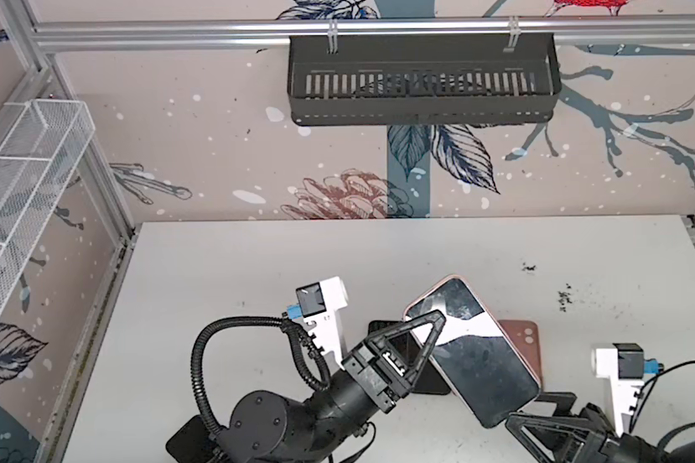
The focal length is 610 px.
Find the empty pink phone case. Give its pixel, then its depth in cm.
(522, 336), 107.1 cm
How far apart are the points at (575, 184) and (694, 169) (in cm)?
23.0
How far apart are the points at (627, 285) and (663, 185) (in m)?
0.25
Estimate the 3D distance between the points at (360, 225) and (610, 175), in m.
0.52
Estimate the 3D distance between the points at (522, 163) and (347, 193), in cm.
35.5
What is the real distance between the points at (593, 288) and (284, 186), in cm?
63.7
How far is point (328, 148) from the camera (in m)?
1.17
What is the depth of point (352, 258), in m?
1.20
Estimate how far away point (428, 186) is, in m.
1.24
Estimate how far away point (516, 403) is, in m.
0.60
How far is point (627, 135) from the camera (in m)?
1.15
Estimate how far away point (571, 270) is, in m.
1.18
